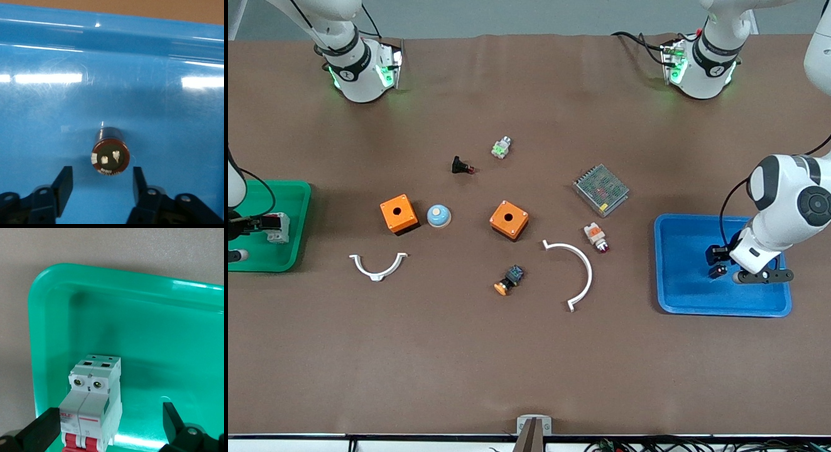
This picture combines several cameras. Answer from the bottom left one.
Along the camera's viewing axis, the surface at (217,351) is seven inches out.
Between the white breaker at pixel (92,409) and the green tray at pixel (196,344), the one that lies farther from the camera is the green tray.
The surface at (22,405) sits nine inches from the camera.
